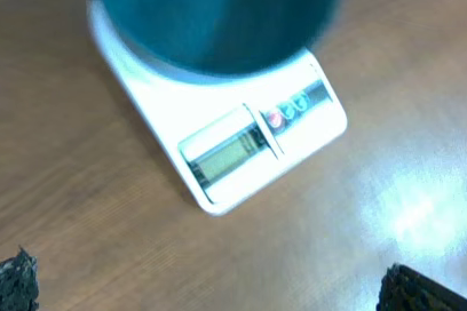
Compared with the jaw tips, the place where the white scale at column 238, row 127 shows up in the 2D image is higher.
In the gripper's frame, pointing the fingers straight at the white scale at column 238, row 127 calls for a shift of 2 centimetres to the right and 4 centimetres down.
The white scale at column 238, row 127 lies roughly 21 centimetres from the fingertips.
